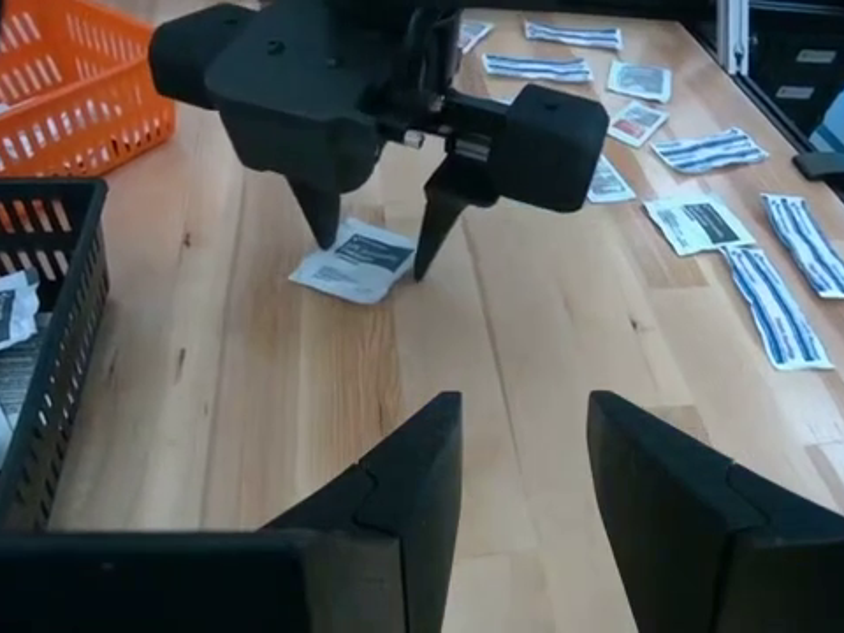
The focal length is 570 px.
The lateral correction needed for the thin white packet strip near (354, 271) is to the left.
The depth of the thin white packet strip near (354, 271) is two hundred ninety-five millimetres.
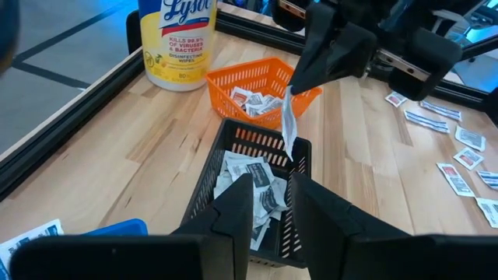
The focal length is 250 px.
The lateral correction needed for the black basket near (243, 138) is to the left.
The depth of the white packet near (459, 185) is three hundred ninety-nine millimetres.
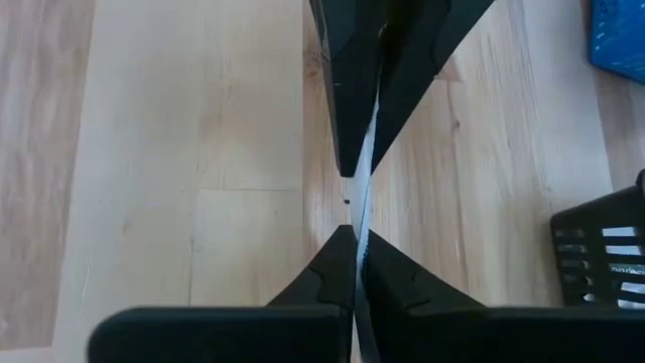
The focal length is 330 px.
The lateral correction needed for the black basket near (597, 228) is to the right.
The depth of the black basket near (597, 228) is one hundred twenty-nine millimetres.
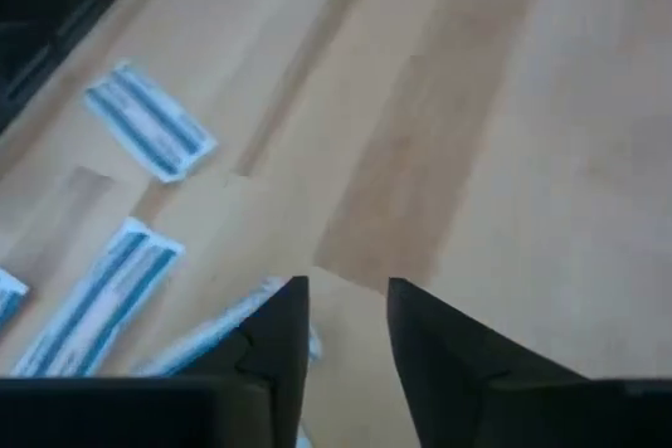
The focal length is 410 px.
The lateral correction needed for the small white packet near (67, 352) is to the left.
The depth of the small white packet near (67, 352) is one hundred sixty-two millimetres.
